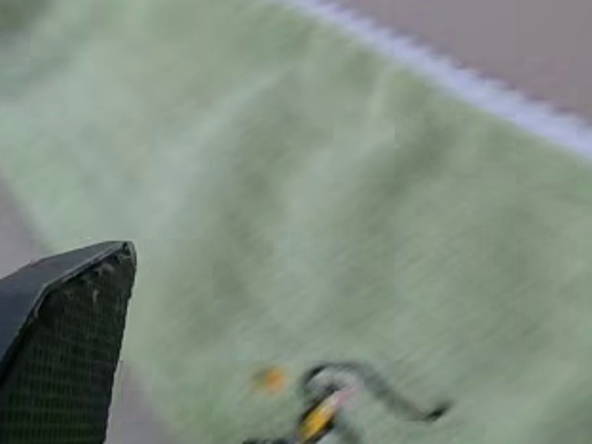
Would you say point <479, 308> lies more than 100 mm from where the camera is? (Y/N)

Y.

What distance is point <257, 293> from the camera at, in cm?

19.1 cm.

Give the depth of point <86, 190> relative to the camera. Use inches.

9.9 in.

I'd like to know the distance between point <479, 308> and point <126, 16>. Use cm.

21.2 cm.

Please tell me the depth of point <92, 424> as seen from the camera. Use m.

0.086 m.

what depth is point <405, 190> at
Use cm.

19.1 cm.

